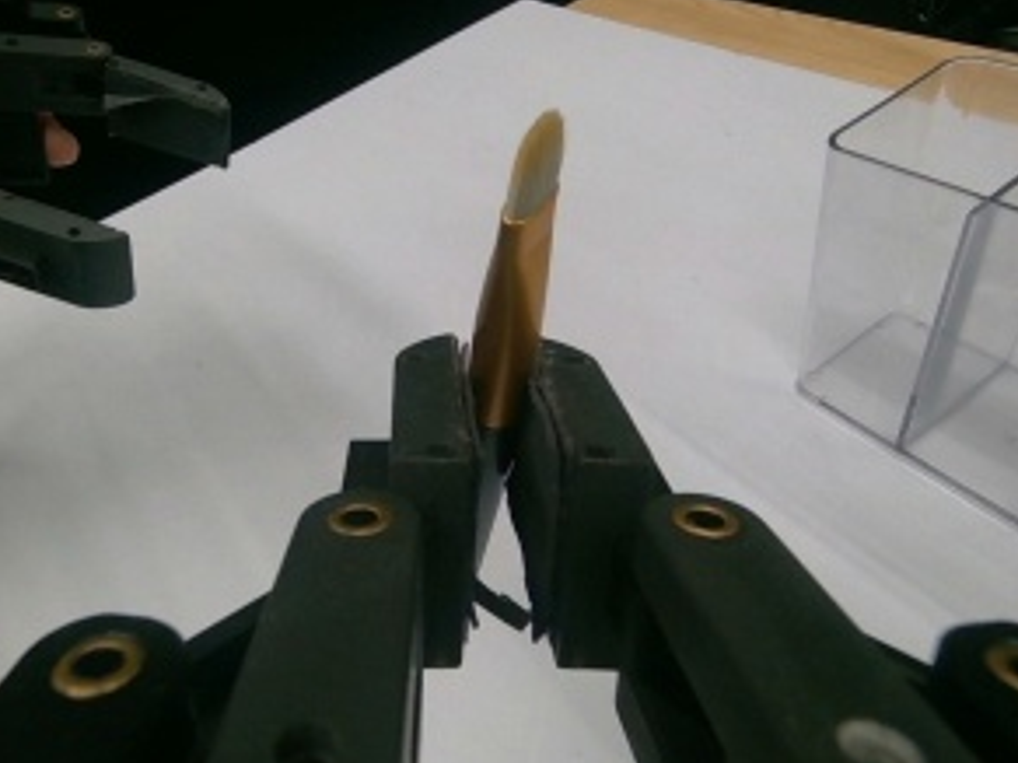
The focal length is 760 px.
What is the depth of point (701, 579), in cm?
6.3
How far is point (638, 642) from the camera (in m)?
0.08
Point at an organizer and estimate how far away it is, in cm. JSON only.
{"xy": [988, 355], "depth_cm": 20.1}
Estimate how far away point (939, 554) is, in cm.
22.6
